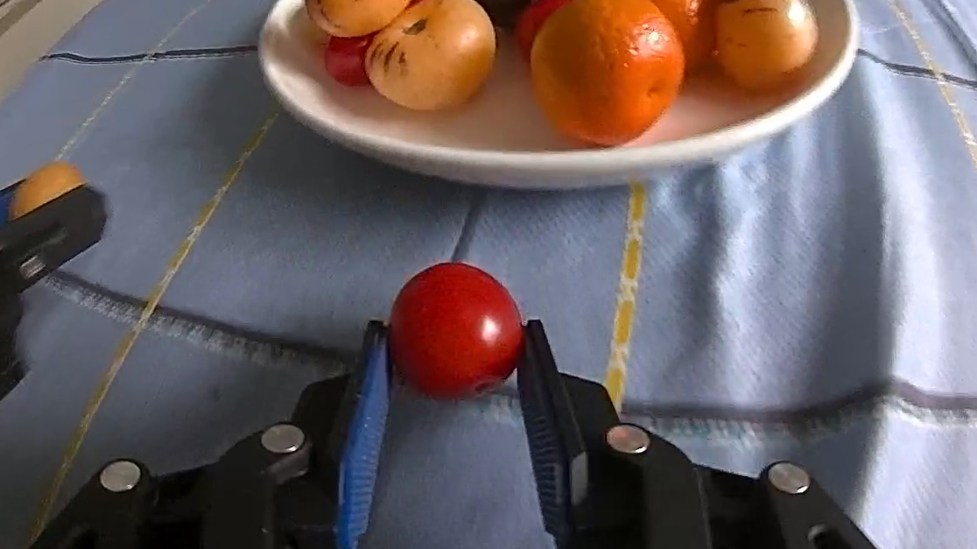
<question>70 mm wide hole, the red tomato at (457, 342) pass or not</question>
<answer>yes</answer>
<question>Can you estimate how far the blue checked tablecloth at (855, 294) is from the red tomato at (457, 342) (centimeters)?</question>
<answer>11.7 cm</answer>
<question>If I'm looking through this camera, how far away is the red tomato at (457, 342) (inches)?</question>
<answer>4.2 in</answer>
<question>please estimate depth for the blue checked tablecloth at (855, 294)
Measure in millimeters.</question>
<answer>123 mm</answer>
